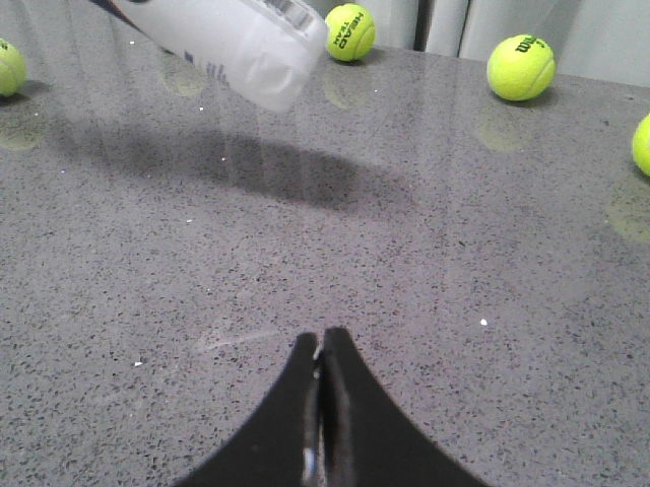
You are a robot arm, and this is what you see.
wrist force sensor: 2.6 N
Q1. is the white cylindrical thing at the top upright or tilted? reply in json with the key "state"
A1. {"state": "tilted"}

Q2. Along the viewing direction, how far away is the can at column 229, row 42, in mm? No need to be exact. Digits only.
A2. 307

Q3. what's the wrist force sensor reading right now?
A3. the wrist force sensor reads 2.6 N.

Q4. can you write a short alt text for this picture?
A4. a white cylindrical object tilts above a speckled grey surface with yellow-green tennis balls around the edges.

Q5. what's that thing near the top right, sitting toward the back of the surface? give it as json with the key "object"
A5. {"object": "tennis ball"}

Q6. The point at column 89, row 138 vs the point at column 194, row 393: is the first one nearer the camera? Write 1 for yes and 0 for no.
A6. 0

